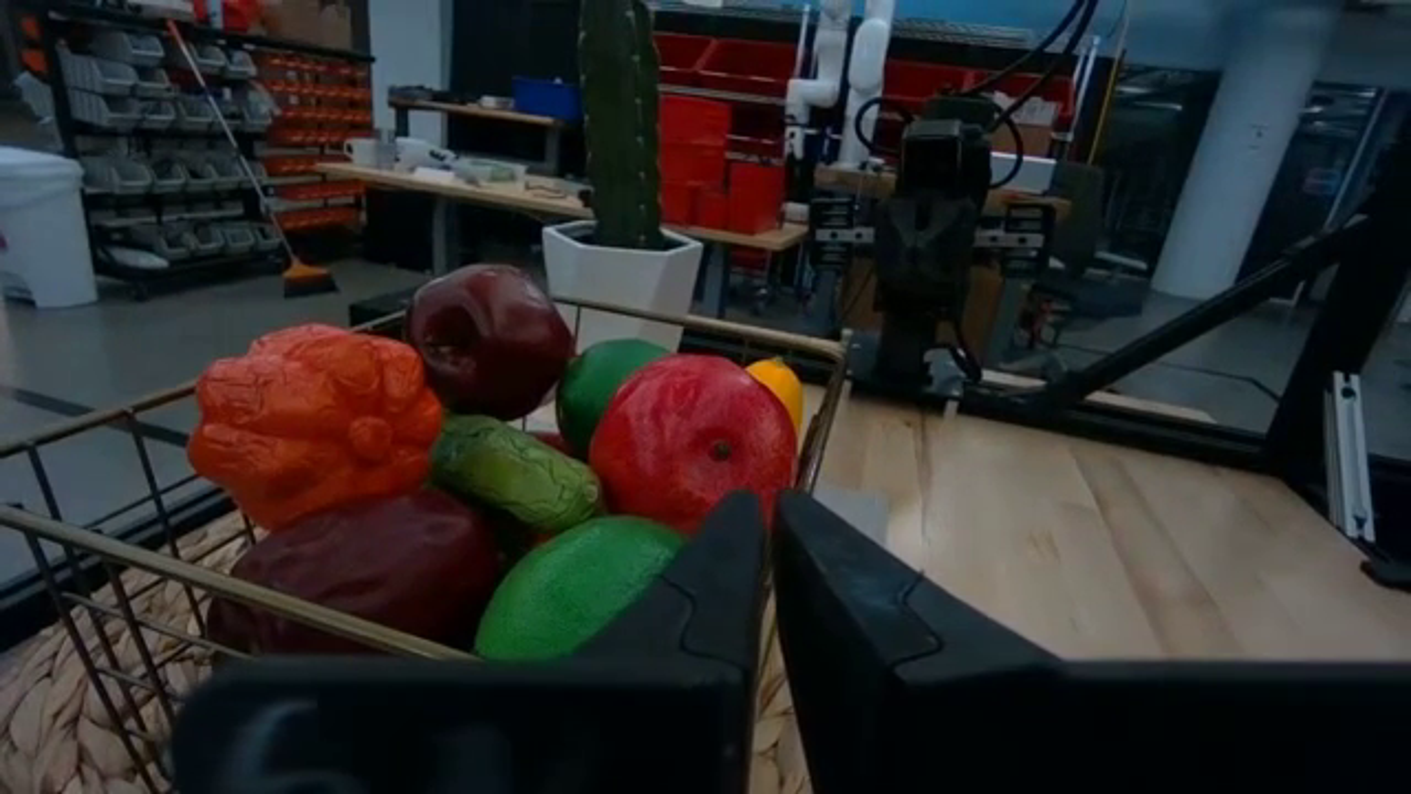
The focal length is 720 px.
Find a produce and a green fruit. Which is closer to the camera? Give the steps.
Produce: pixel (320, 409), depth ≈ 23.6 cm
Green fruit: pixel (600, 371), depth ≈ 34.2 cm
Depths: 23.6 < 34.2
Answer: produce
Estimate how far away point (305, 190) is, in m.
4.066
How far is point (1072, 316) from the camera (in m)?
3.570
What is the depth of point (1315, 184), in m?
4.551
